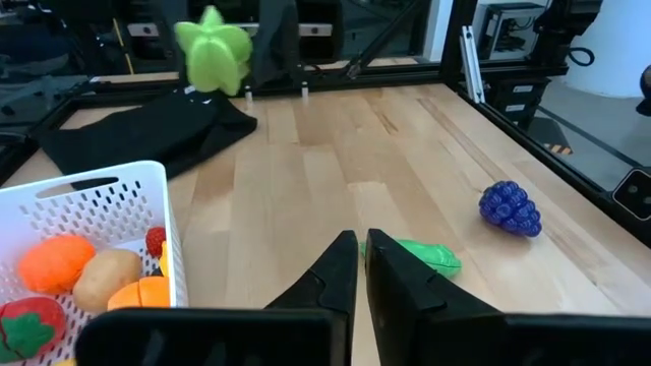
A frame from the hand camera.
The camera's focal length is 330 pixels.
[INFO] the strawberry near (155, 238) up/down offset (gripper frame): 98 mm down
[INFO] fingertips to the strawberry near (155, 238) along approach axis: 179 mm
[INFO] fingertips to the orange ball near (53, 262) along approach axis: 134 mm
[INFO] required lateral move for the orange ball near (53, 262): Left
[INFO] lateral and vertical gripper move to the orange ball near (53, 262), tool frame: 238 mm to the left; 96 mm down
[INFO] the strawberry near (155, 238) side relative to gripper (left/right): Left
